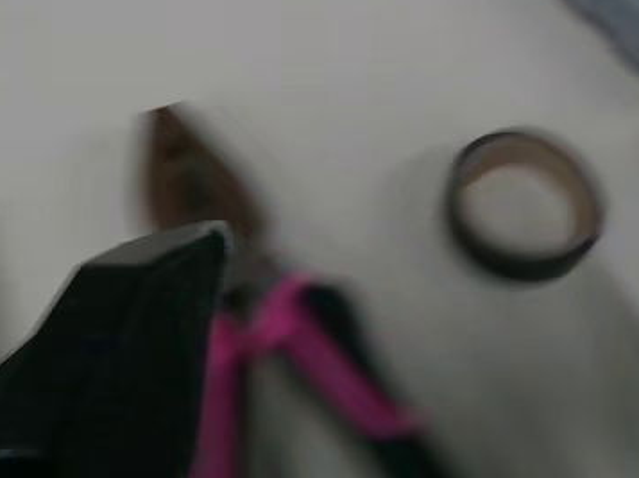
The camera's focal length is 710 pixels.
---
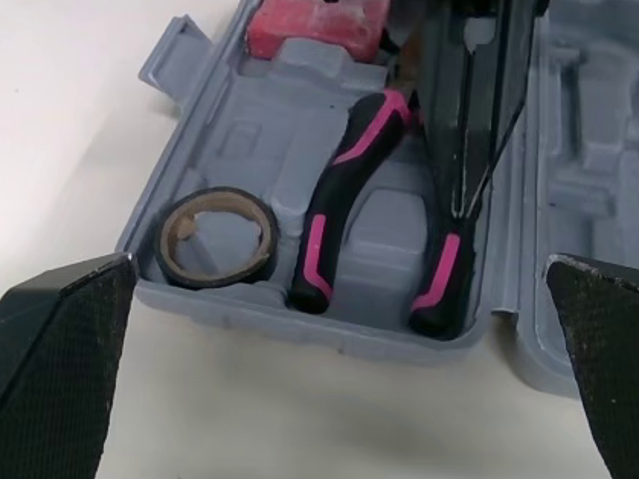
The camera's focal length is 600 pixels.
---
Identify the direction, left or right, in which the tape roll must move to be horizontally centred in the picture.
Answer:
right
